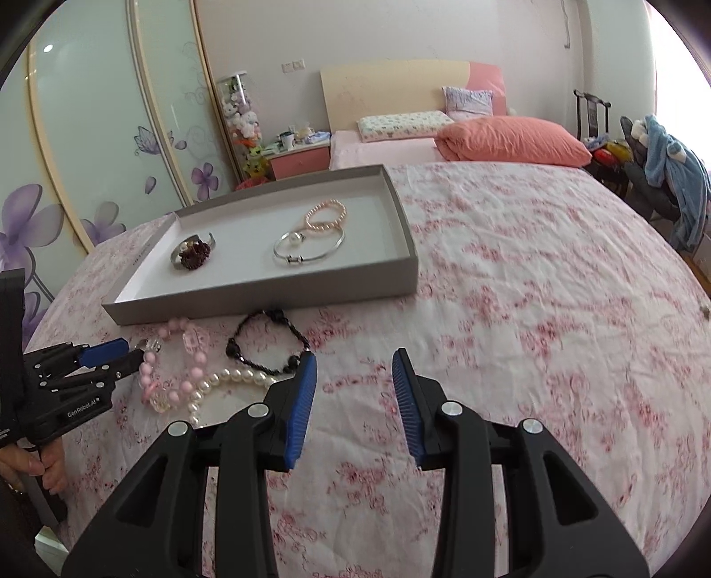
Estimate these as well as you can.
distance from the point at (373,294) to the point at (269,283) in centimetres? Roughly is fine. 7 centimetres.
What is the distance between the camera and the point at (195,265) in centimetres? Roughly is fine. 27 centimetres.
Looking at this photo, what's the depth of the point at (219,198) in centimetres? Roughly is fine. 35 centimetres.
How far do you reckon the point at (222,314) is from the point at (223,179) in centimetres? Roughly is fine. 210 centimetres.
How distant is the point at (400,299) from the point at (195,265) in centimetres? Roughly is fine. 23 centimetres.
